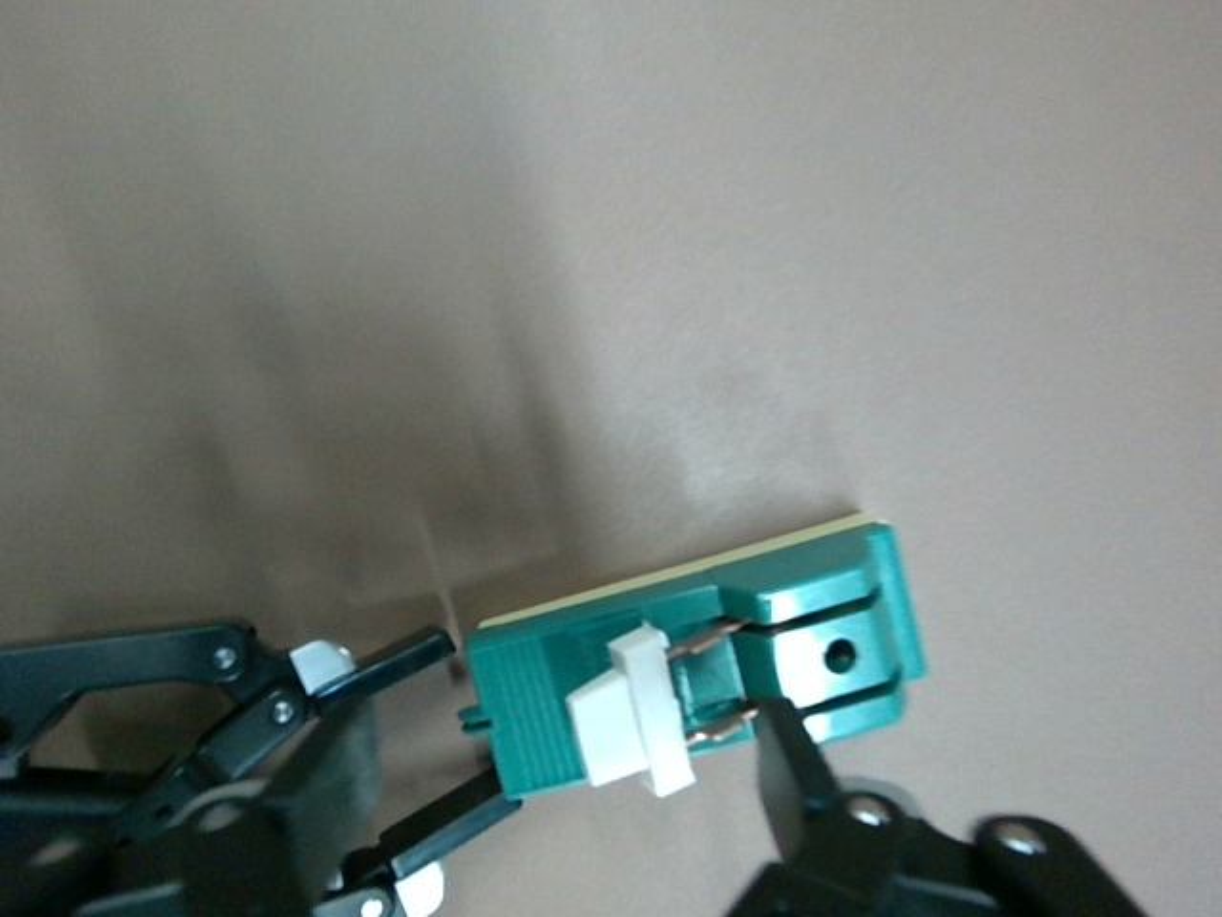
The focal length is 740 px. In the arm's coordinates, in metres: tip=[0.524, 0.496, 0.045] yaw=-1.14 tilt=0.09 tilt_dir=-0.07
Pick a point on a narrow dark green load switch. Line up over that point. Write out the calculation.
Narrow dark green load switch: pixel (634, 677)
Where the gripper would land: (567, 718)
Offset right in the image ≈ 0.016 m
Offset up in the image ≈ 0.009 m
Image right, in the arm's axes = (cos(yaw), sin(yaw)) = (cos(-1.14), sin(-1.14)) = (0.418, -0.909)
Image up, in the arm's axes = (-sin(yaw), cos(yaw)) = (0.909, 0.418)
Move = offset right × image right + offset up × image up = 0.016 × (0.418, -0.909) + 0.009 × (0.909, 0.418) = (0.015, -0.011) m
Goal = tip + move = (0.524, 0.496) + (0.015, -0.011) = (0.539, 0.485) m
Distance to move = √(0.015² + (-0.011)²) = 0.019 m
Lined up before the move (within 0.02 m)? 0.019 < 0.02, so yes
